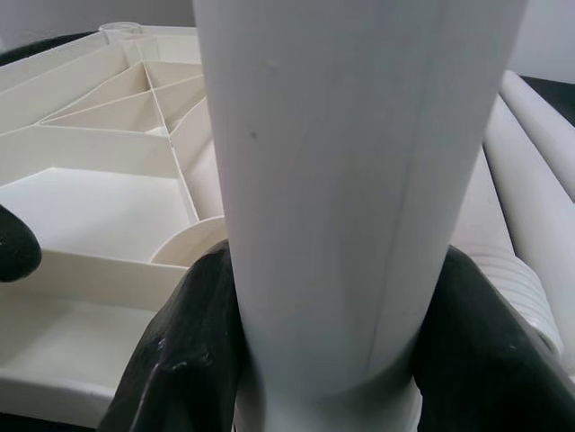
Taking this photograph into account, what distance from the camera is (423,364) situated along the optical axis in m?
0.06

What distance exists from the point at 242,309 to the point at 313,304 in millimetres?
15

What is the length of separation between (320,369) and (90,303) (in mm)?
151

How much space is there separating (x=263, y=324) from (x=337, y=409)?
0.070ft

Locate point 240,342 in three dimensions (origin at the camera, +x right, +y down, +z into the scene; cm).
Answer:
(-0.9, 2.3, 6.5)

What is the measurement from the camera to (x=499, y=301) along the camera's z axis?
0.06 meters

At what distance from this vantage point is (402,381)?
0.07 metres

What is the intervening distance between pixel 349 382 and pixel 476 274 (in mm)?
29

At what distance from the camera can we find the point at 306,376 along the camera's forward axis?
0.202 feet

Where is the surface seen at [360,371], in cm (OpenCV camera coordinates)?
(1.2, 2.7, 6.1)

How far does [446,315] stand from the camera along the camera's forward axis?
6.1 cm

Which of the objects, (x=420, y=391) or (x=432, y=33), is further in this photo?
(x=420, y=391)

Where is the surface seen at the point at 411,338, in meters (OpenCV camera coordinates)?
(0.021, 0.022, 0.062)

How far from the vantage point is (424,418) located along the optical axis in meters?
0.07

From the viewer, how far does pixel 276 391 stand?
65mm

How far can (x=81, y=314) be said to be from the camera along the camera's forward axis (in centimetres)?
16.8

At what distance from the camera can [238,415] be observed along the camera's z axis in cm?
7.1
